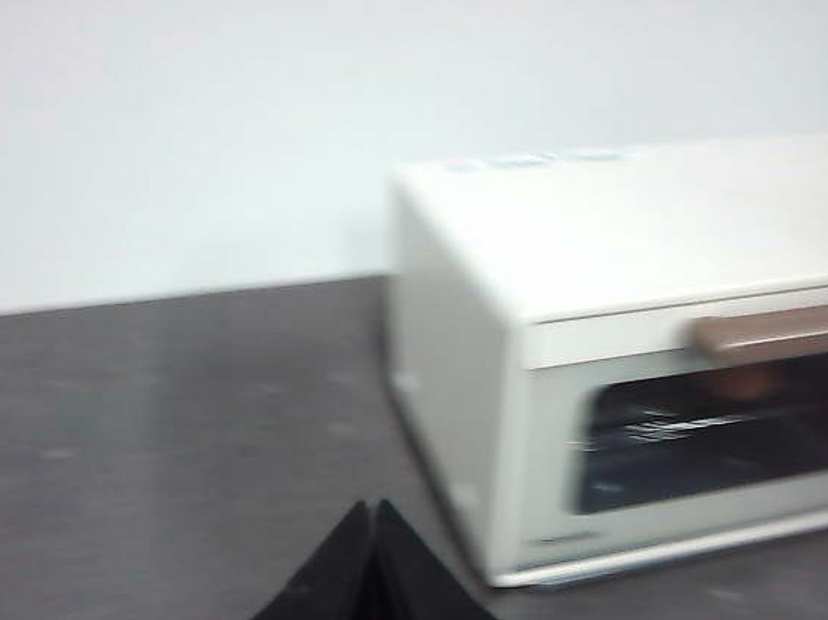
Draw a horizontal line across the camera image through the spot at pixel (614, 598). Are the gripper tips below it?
no
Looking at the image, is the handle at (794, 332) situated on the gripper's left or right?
right
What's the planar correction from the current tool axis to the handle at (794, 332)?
17.7 centimeters to the right / 2.0 centimeters down
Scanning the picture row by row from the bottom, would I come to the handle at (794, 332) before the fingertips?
no
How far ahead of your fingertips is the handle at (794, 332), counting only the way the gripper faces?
16.8 centimeters
